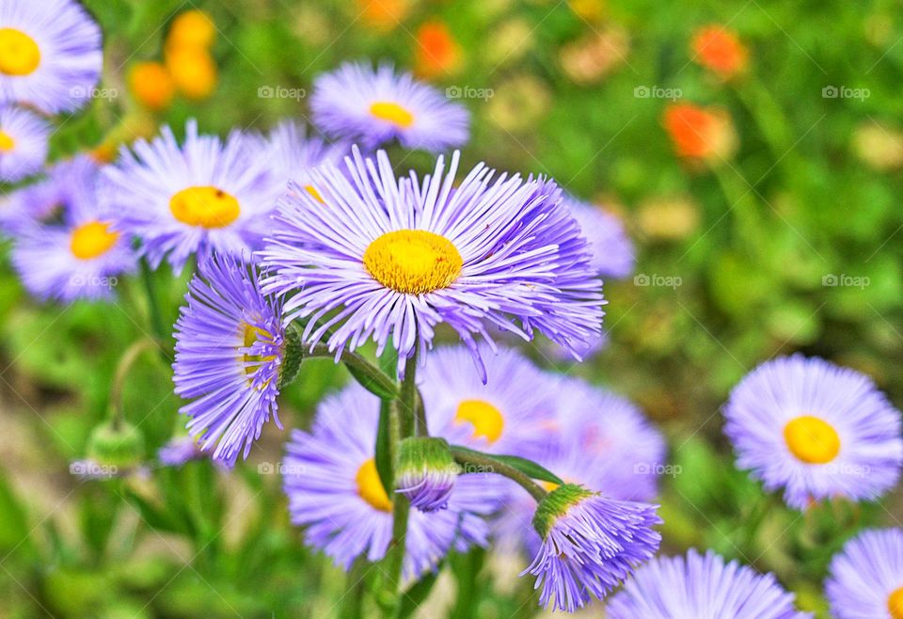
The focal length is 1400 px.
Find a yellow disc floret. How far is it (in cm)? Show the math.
Location: (413, 261)
Edges: (364, 258), (463, 264)
Span in the image = √((463 − 364)² + (264 − 258)²) = 99 px
Real span ≈ 1.4 cm
Distance = focal length × real span ÷ span in the image = 1400 × 1.4 ÷ 99 = 19.8 cm
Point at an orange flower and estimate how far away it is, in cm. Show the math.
Location: (700, 132)
Edges: (665, 116), (736, 149)
Span in the image = √((736 − 665)² + (149 − 116)²) = 78 px
Real span ≈ 2.5 cm
Distance = focal length × real span ÷ span in the image = 1400 × 2.5 ÷ 78 = 44.9 cm
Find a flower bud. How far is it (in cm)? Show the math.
Location: (425, 472)
Edges: (419, 436), (432, 511)
Span in the image = √((432 − 419)² + (511 − 436)²) = 76 px
Real span ≈ 1.0 cm
Distance = focal length × real span ÷ span in the image = 1400 × 1.0 ÷ 76 = 18.4 cm
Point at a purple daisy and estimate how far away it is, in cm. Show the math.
Location: (431, 260)
Edges: (267, 246), (592, 271)
Span in the image = √((592 − 267)² + (271 − 246)²) = 326 px
Real span ≈ 4.6 cm
Distance = focal length × real span ÷ span in the image = 1400 × 4.6 ÷ 326 = 19.8 cm
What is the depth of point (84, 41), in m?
0.289
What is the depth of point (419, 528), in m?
0.238
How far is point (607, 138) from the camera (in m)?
0.491
